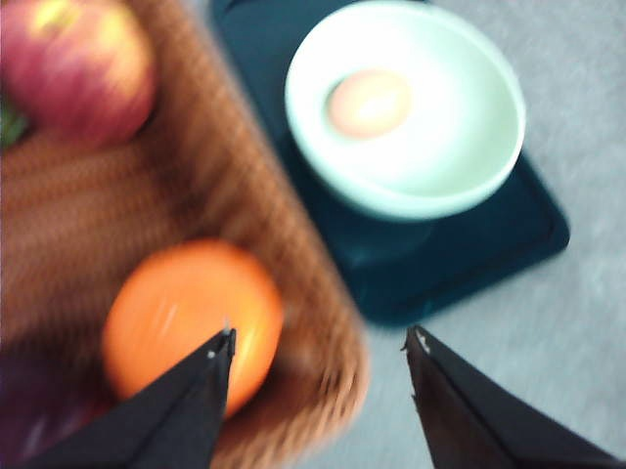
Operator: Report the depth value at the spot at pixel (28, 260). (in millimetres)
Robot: 238 millimetres
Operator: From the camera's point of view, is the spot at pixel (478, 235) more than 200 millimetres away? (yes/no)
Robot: yes
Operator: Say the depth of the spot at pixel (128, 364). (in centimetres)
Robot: 18.6 centimetres
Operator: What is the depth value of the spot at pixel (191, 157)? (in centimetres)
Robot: 26.2 centimetres
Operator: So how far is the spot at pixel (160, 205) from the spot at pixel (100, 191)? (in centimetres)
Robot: 3.4 centimetres
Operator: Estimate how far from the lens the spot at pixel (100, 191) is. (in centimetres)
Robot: 25.6 centimetres
